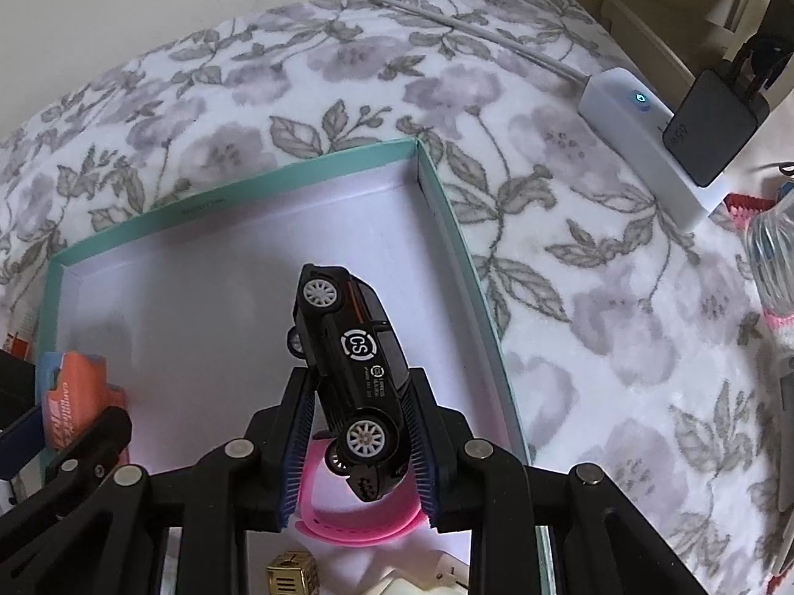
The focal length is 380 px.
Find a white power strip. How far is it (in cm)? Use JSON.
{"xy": [619, 108], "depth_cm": 17.1}
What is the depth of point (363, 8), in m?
0.28
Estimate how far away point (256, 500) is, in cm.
6.6
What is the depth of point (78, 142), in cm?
26.5
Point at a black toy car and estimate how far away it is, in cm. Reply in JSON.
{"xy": [341, 333], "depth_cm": 10.6}
